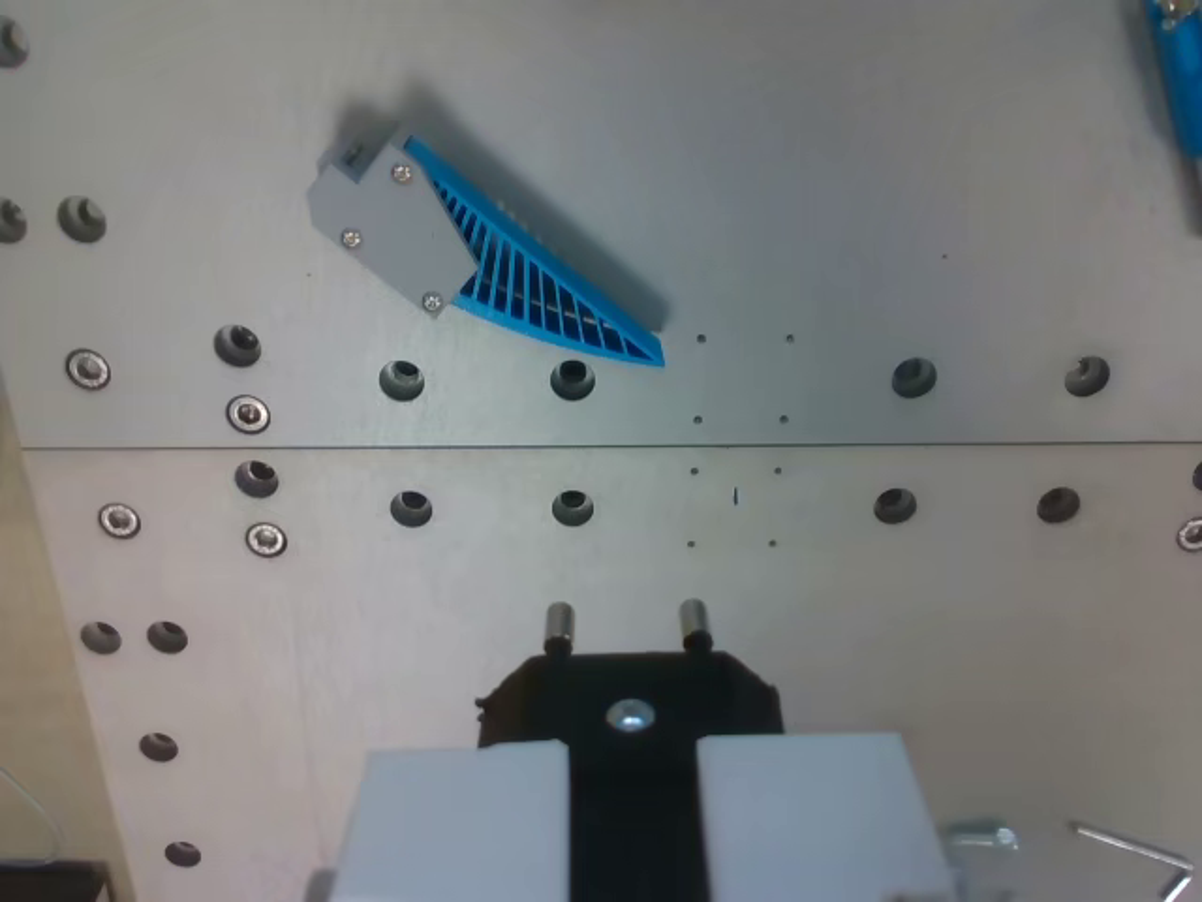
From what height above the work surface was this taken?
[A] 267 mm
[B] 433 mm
[B] 433 mm
